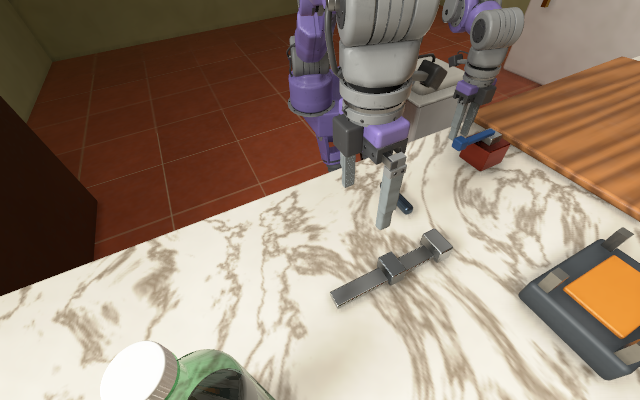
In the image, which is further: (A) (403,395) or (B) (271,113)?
(B) (271,113)

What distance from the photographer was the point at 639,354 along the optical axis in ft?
1.114

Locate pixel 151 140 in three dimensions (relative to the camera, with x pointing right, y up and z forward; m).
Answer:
(-1.458, 0.515, 2.474)

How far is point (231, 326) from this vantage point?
0.465m

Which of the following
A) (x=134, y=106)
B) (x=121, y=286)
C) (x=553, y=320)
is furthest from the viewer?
(x=134, y=106)

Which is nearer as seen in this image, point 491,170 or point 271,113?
point 491,170

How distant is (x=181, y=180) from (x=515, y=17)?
2.095 metres

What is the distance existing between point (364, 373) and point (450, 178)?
46.4 centimetres

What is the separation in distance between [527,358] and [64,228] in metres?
1.970

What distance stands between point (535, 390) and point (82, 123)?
142.32 inches

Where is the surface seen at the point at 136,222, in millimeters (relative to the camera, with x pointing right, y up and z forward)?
(-1182, -145, 1841)

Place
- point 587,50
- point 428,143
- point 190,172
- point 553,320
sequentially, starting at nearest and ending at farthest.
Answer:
point 553,320 < point 428,143 < point 190,172 < point 587,50

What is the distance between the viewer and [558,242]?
1.764 ft

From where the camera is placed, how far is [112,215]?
1.895 metres

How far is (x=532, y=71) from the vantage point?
276.1 centimetres

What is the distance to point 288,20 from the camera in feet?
15.128

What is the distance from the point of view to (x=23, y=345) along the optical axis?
46.2 cm

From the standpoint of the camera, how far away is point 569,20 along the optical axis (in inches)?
93.35

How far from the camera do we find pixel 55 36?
3764mm

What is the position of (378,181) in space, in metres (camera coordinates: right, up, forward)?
(0.138, 0.044, 0.675)

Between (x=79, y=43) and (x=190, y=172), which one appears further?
(x=79, y=43)

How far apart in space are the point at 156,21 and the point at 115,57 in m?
0.798

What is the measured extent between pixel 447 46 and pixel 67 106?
4.346m
